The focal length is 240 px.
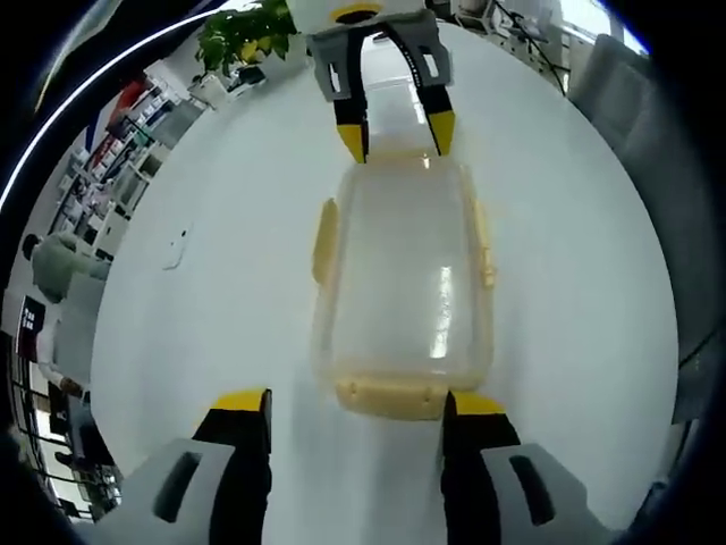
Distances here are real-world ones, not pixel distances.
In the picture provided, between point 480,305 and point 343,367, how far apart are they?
0.306 feet

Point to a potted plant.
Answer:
[237, 35]

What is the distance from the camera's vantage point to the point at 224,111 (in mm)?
545

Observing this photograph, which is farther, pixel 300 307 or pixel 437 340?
pixel 300 307

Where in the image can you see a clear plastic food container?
(404, 291)

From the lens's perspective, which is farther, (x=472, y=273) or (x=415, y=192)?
(x=415, y=192)

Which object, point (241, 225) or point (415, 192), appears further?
point (241, 225)

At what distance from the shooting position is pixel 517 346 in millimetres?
115

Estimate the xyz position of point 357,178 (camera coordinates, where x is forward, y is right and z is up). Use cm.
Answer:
(20.1, 0.0, 9.2)

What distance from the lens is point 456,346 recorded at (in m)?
0.13

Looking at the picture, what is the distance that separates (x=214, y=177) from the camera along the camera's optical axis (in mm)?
315

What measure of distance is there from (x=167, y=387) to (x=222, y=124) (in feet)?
2.04

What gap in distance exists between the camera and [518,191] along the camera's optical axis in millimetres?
148

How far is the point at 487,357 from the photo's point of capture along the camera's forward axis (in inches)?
4.72

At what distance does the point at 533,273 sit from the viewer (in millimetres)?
126

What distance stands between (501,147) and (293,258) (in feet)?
0.71

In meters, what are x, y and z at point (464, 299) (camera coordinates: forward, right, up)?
(0.137, 0.065, -0.011)

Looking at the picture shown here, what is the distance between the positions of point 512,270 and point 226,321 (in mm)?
230

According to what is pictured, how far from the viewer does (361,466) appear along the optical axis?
0.12 metres

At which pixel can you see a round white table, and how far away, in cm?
(203,307), 20.9 cm
